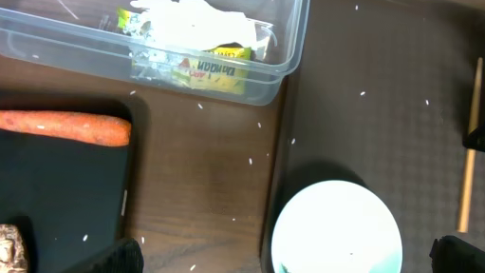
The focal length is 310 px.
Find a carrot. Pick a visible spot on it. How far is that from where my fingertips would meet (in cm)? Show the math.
Where the fingertips would meet: at (285, 253), depth ≈ 9.5 cm
Carrot: at (56, 127), depth ≈ 28.4 cm
Forward = object depth − fingertip depth = 28.4 − 9.5 = 18.9 cm
Right of the fingertips ≈ -21.5 cm
Down from the fingertips ≈ -4.8 cm
Total distance = √(forward² + right² + down²) = √(18.9² + (-21.5)² + (-4.8)²) = 29.0 cm
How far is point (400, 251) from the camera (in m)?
0.277
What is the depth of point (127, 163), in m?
0.302
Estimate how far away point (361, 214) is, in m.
0.299
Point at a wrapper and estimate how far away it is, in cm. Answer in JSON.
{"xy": [209, 68], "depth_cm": 27.5}
